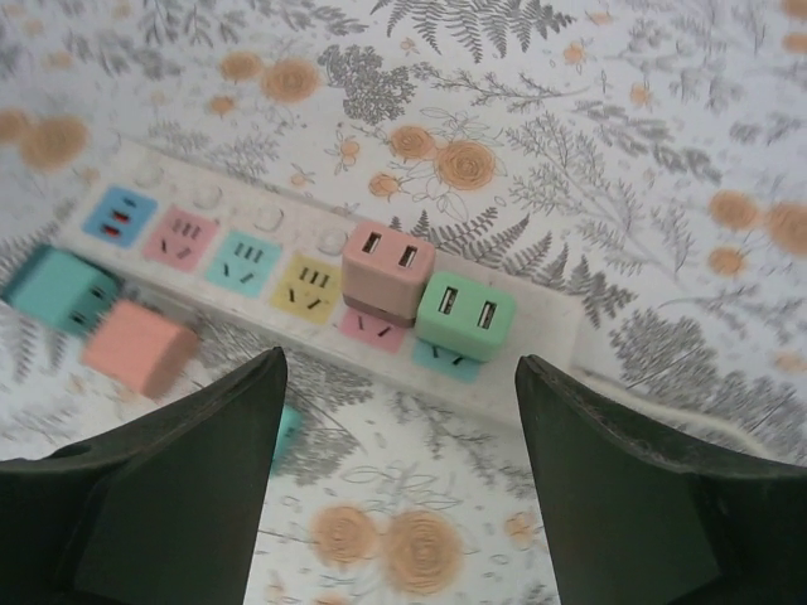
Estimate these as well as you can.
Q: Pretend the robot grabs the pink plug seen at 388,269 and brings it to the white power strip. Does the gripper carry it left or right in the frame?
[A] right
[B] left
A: [A]
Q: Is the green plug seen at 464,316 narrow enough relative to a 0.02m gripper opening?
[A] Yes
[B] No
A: [B]
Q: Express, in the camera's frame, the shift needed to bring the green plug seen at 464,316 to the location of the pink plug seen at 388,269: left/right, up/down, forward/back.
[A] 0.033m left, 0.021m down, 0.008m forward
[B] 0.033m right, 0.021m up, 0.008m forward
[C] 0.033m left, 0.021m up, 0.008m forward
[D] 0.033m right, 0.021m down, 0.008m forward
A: [C]
